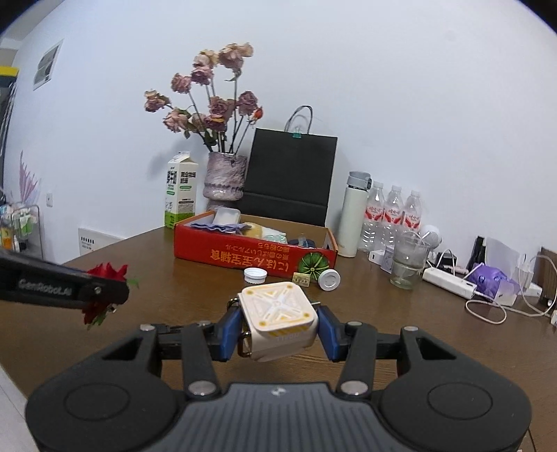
What's the 3D distance pixel x=259, y=375 to pixel x=335, y=307?
a: 8 in
b: 4 in
a

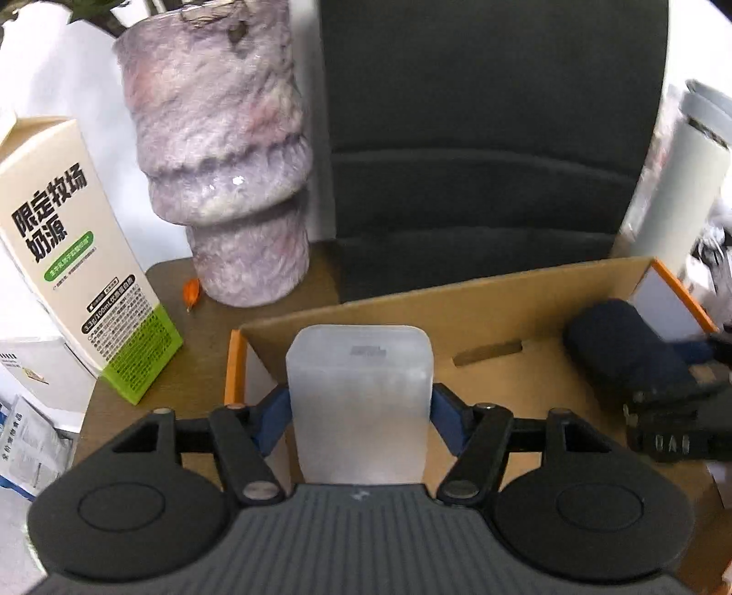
What's the 3D distance the brown table located at x=201, y=338 to the frosted translucent plastic case located at x=362, y=403?
a: 7 in
b: 3 in
a

